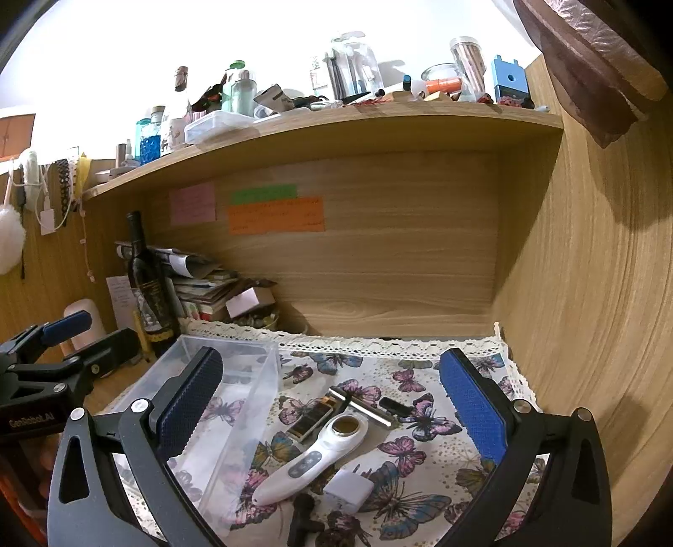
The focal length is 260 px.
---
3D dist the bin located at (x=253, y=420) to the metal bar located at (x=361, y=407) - 135 mm.
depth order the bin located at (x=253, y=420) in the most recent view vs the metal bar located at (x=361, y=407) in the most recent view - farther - The metal bar.
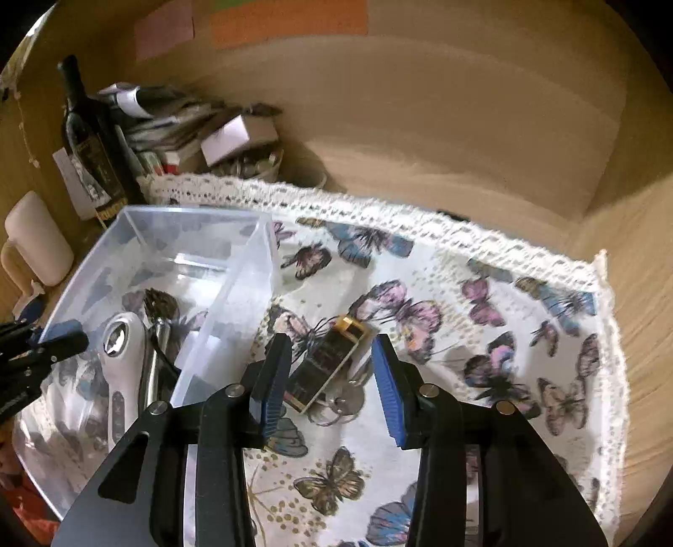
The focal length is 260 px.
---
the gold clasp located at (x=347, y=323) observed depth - 188 mm.
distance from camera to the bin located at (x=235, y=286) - 147 mm.
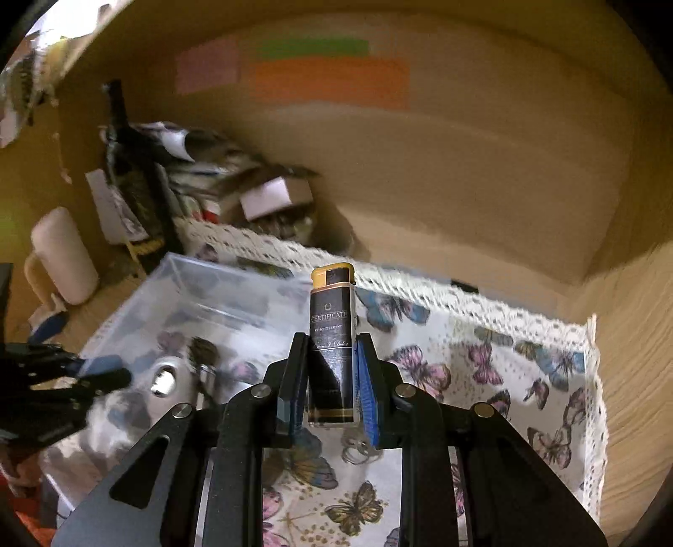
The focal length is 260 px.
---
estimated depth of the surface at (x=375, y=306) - 282 mm.
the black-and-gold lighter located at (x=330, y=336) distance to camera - 114 mm.
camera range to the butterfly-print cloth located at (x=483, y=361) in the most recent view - 230 mm.
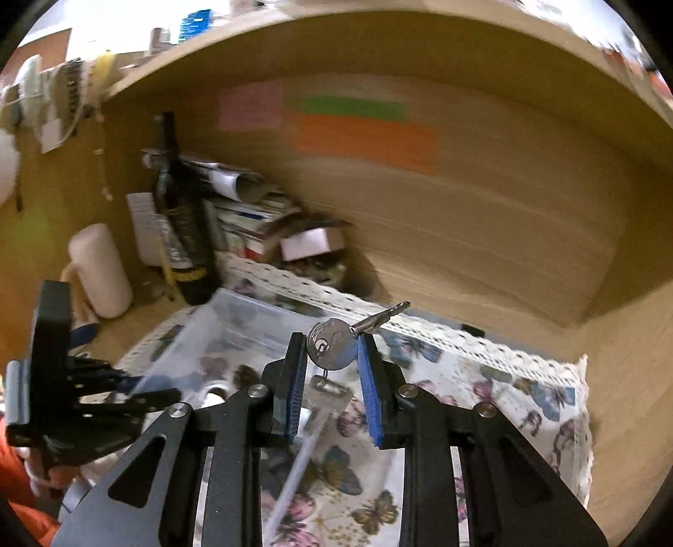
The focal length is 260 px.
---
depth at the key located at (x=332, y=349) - 121 mm.
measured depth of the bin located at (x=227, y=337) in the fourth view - 314 mm.
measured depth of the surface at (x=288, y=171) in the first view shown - 443 mm.
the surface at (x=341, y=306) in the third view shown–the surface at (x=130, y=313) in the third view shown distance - 195 mm.
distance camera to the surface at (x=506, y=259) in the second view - 225 mm.
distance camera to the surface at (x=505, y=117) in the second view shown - 191 mm.
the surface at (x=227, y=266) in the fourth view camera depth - 389 mm.
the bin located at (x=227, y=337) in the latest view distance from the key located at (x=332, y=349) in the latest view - 239 mm.
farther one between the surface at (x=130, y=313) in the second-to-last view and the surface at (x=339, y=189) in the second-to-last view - The surface at (x=339, y=189) in the second-to-last view.
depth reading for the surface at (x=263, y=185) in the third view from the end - 256 mm.
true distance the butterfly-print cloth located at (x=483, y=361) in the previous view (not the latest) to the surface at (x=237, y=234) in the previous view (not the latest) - 324 mm.
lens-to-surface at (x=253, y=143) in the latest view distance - 394 mm.
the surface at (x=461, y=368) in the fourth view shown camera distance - 291 mm.
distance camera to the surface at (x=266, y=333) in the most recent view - 295 mm.
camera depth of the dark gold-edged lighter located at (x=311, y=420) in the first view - 281 mm.
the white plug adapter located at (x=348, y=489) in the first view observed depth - 167 mm.
